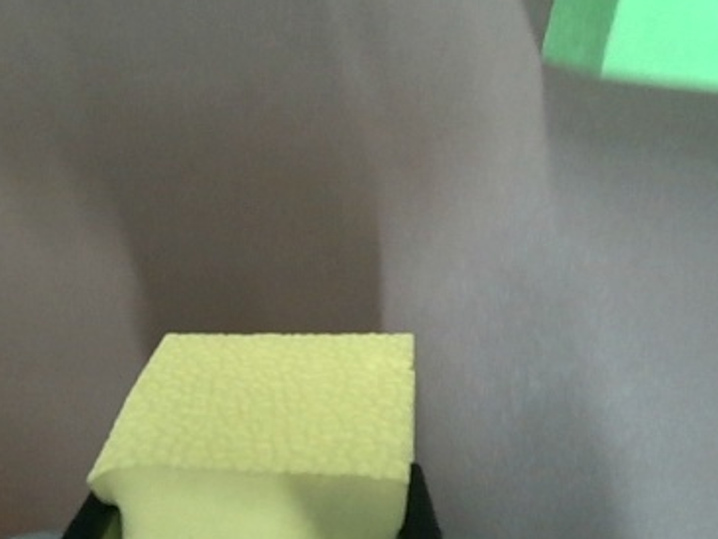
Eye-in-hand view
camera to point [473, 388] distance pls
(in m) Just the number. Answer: 0.23
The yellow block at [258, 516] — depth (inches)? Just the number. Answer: 5
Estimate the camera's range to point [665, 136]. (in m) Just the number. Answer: 0.21
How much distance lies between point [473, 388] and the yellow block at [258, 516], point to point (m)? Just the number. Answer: 0.11
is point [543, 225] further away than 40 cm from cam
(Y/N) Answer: N
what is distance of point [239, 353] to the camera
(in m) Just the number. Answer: 0.17
